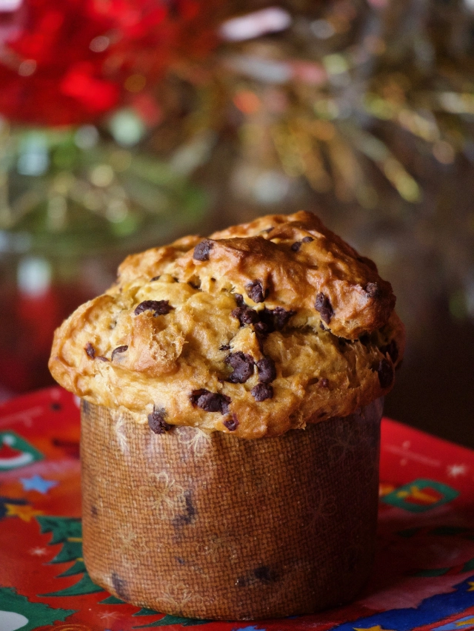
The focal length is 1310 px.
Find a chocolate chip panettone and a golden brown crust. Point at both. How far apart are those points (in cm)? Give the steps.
Chocolate chip panettone: at (233, 419), depth ≈ 30.5 cm
Golden brown crust: at (236, 331), depth ≈ 31.3 cm
Difference in the image plane ≈ 2.0 cm
Depth difference = 31.3 - 30.5 = 0.8 cm
Straight-line distance = √(difference in the image plane² + depth difference²) = √(2.0² + 0.8²) = 2.2 cm
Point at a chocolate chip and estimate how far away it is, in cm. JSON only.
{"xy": [210, 401], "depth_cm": 30.4}
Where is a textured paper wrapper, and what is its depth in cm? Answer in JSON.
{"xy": [230, 515], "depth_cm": 31.4}
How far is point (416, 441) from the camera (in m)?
0.400
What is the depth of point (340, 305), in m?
0.315
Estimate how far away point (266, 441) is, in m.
0.312
